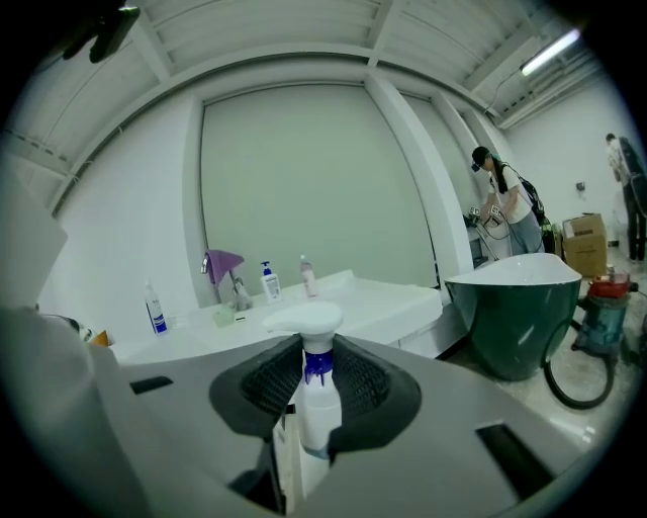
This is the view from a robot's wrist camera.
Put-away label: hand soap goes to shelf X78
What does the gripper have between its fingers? It has a white spray bottle with a purple-blue collar between its fingers.
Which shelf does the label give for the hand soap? Shelf X78
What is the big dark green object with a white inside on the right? It is a freestanding bathtub.
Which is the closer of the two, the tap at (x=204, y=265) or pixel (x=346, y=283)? tap at (x=204, y=265)
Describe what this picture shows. A wide-angle view from a gripper shows a white sink counter with bottles and a tap, a green bathtub beside it, and two people working in the background of a white room.
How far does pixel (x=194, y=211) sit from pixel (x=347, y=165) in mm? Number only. 1037
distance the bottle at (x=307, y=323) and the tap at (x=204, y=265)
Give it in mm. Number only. 556
